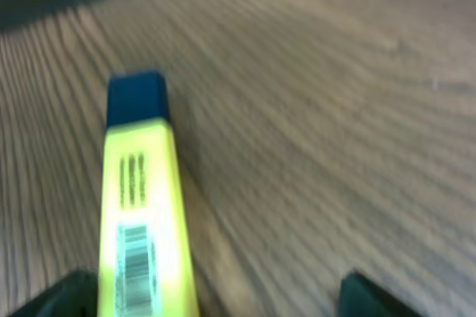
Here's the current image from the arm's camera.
Prompt: If the photo were rotated 90 degrees clockwise, which would be further left: the black barcode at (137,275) or the dark cap at (137,91)?
Response: The black barcode.

Prompt: Looking at a transparency of this image from the side where it reads correctly, is the dark cap at (137,91) to the right or left?
Response: Left.

Prompt: Which half of the frame is the better place to drop a tool that must not touch the black barcode, right or left?
Response: Right.

